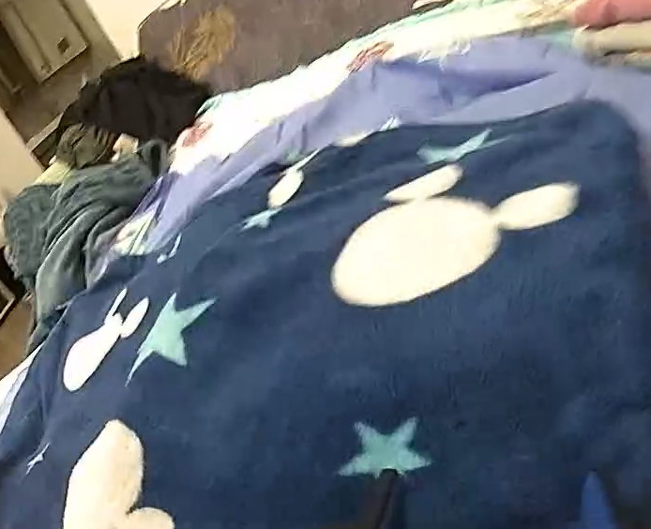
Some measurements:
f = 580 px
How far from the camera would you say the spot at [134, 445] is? 8.6 inches
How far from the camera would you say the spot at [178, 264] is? 14.2 inches
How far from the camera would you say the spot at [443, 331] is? 7.0 inches
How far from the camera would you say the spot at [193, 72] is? 60.6 inches
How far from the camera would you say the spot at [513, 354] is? 6.3 inches
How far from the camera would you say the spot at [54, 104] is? 142.6 inches
